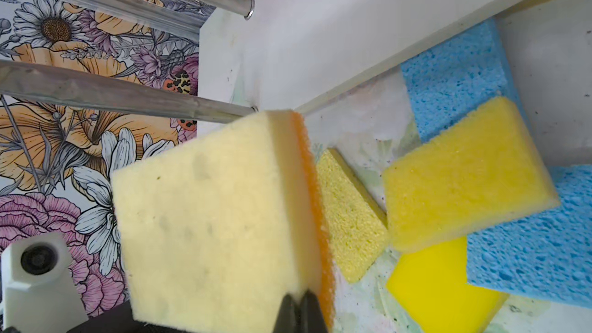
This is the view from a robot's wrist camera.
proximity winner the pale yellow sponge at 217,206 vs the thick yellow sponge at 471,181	the pale yellow sponge
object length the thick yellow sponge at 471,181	0.115 m
